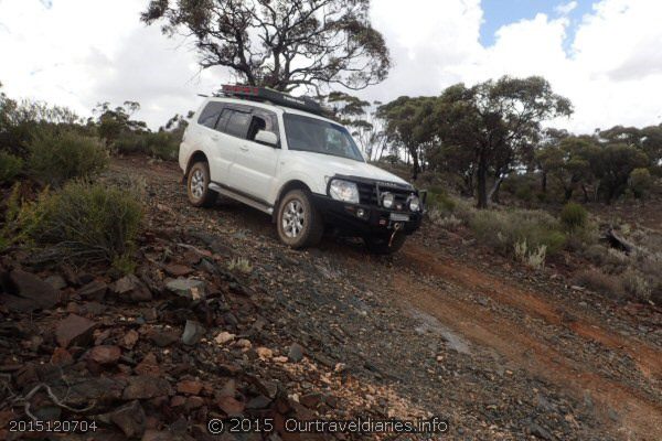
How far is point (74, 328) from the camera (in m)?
3.05
